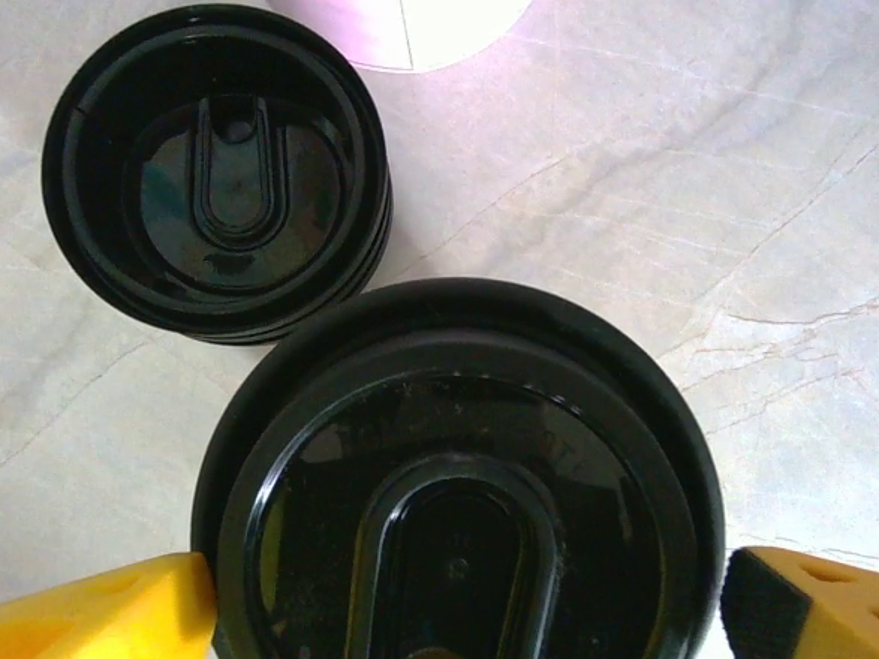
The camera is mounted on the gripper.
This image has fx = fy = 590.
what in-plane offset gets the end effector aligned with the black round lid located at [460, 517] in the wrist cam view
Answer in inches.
left by 0.1 in, up by 0.4 in

